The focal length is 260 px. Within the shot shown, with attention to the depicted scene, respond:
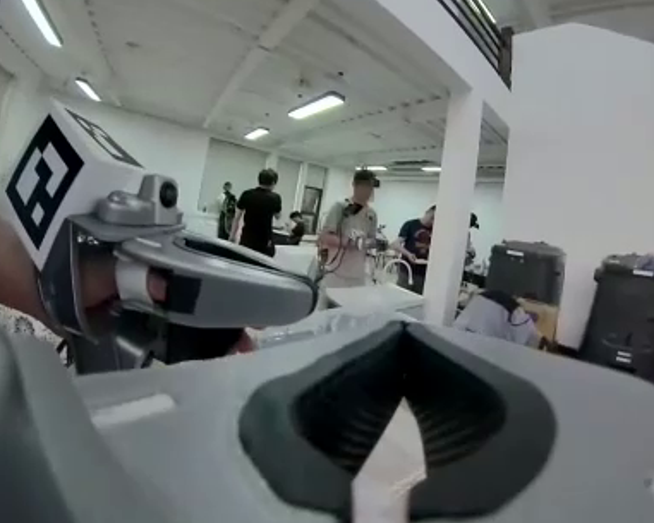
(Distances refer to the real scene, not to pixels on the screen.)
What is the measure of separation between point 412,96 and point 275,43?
5.445ft

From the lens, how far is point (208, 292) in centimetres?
13.0

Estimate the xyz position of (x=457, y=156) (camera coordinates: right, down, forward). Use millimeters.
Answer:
(1078, -861, 1848)

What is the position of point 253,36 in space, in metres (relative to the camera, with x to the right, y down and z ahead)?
(-0.884, -2.121, 2.008)

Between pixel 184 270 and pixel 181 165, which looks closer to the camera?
pixel 184 270

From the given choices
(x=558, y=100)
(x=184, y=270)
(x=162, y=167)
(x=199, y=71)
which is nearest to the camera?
(x=184, y=270)

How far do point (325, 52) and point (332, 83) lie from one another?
2.123 ft

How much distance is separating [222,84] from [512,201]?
165.35 inches

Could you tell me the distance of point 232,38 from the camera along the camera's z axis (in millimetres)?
2073

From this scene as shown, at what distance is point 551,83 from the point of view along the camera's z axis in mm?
1589

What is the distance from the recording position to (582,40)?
1.174 metres

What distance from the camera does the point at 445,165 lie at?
195.1 centimetres

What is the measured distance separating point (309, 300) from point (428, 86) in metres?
2.921

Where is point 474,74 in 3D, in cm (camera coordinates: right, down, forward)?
(122.0, -160.3, 159.1)

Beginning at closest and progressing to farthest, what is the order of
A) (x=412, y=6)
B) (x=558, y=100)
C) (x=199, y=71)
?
(x=412, y=6) < (x=558, y=100) < (x=199, y=71)

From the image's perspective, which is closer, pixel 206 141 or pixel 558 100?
pixel 558 100

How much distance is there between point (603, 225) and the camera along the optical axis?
1446 millimetres

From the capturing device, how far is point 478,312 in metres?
1.343

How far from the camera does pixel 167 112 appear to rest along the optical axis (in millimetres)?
4689

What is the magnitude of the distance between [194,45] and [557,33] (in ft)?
13.970

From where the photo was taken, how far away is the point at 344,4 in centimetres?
111.5

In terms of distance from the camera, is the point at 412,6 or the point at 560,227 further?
the point at 560,227

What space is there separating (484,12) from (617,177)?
8.097 feet
